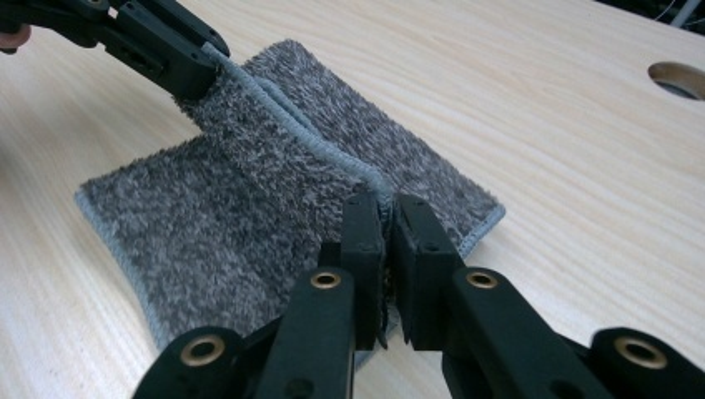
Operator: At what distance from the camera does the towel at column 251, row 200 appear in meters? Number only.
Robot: 0.173
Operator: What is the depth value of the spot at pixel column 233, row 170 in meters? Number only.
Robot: 0.180
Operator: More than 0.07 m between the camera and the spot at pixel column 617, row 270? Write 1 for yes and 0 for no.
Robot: 1
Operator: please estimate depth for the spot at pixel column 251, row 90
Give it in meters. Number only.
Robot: 0.144
